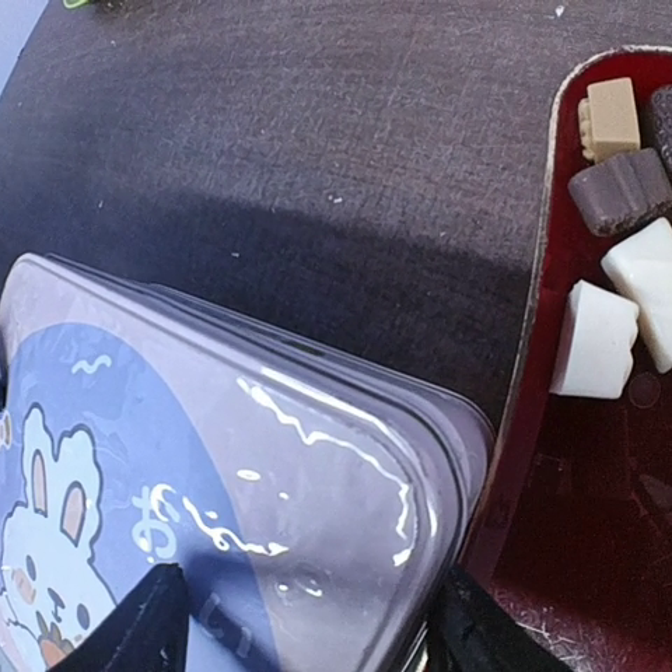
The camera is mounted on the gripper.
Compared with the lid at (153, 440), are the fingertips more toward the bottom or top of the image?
Bottom
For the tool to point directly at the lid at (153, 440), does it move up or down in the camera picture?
Up
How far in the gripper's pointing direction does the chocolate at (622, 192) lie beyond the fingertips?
4cm
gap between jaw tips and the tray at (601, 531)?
8cm
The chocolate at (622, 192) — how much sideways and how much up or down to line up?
Right 8cm, up 8cm
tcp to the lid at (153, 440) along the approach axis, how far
2cm
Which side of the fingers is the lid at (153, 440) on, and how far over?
Left 3cm
